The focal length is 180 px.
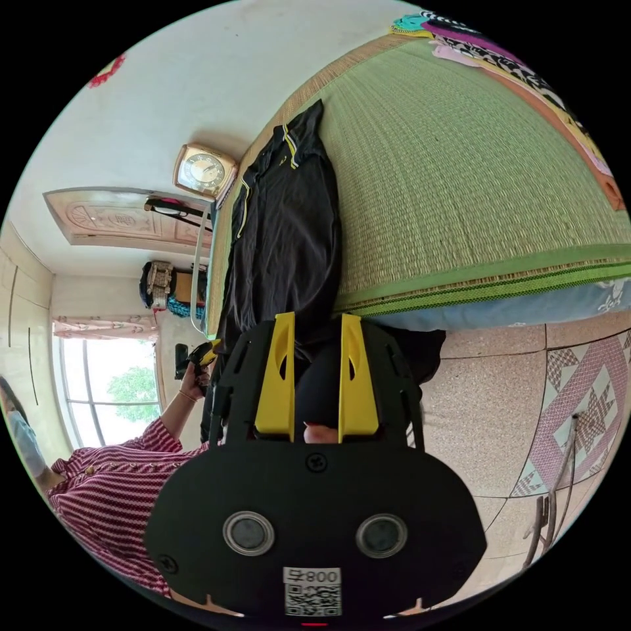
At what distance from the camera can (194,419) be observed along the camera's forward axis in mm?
3137

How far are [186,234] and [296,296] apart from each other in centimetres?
273.9

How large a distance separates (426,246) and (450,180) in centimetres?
11.8

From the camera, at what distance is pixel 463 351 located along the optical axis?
2.329 ft

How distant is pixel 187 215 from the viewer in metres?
1.417

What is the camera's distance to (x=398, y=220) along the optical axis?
0.241 metres

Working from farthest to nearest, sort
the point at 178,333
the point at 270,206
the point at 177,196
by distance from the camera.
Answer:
the point at 178,333 > the point at 177,196 > the point at 270,206

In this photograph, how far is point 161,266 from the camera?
2.306 m

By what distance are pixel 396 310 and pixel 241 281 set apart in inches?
24.28

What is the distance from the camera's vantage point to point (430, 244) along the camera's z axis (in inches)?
8.09

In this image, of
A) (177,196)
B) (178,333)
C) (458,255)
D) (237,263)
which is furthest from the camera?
(178,333)

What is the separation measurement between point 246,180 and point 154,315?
3.719m

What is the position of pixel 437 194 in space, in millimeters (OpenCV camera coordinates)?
(171, -184, 195)

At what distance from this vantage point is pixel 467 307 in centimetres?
18.6

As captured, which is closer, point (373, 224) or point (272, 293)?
point (373, 224)

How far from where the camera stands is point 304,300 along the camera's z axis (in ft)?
1.191

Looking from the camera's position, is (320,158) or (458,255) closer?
(458,255)

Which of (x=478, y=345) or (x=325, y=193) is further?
(x=478, y=345)

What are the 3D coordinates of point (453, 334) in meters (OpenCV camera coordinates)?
(0.647, 0.058, 0.745)

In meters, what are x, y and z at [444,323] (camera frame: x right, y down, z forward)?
(0.199, 0.003, 0.253)

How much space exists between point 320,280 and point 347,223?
0.397 ft

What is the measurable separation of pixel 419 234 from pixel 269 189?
0.641m

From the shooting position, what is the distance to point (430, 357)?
1.364 feet
